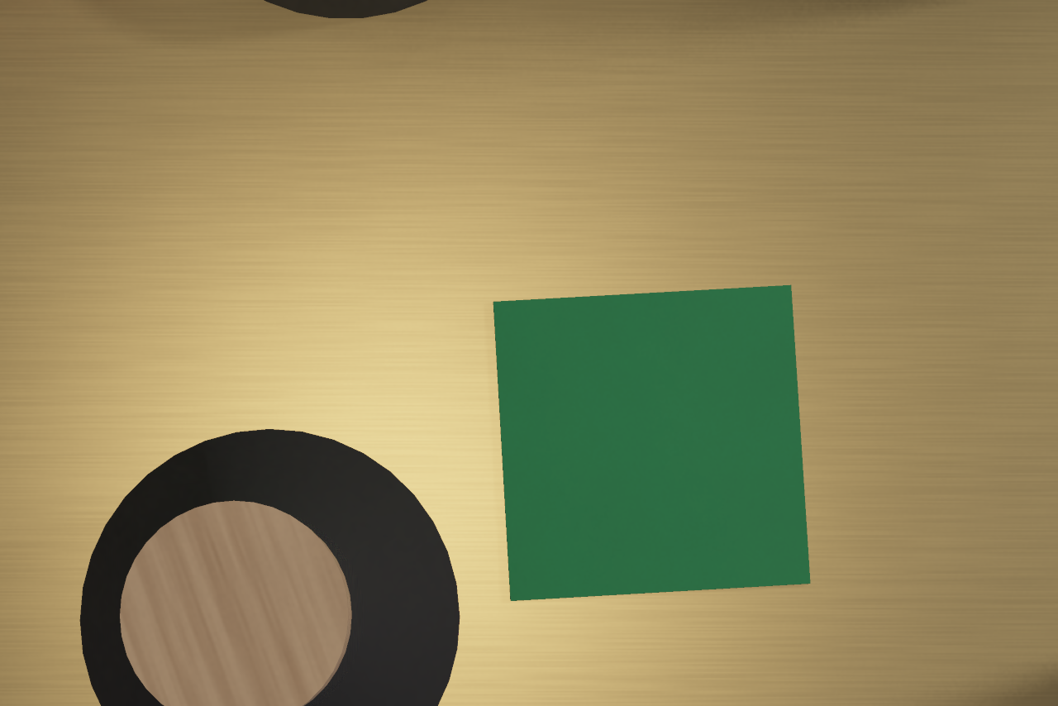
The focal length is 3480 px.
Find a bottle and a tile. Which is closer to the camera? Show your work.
Bottle: at (269, 583), depth ≈ 45.8 cm
Tile: at (650, 442), depth ≈ 69.0 cm
Comparison: 45.8 < 69.0
Closer to the camera: bottle
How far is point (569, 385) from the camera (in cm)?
69.1
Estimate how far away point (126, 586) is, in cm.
45.8
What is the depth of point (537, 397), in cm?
69.0
